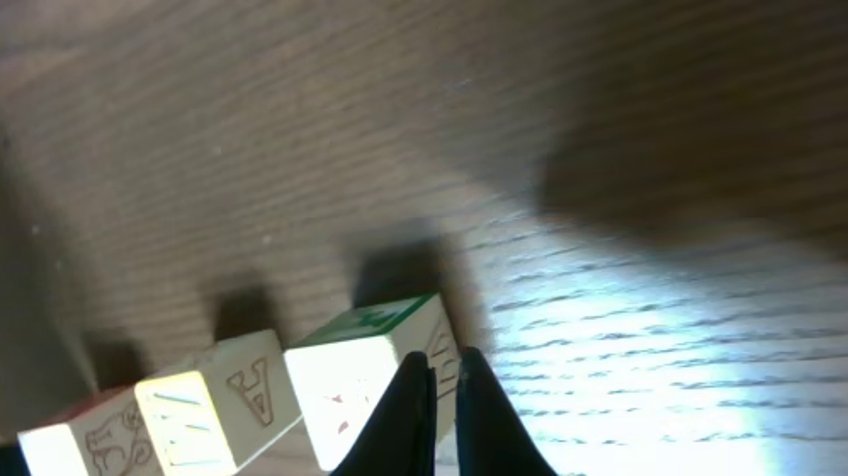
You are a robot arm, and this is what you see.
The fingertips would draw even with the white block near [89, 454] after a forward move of 2.0 in.
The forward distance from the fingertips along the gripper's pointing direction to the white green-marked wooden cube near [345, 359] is 0.9 in.
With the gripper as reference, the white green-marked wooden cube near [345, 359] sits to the left.
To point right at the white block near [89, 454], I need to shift 4.4 in left and 3.0 in down.
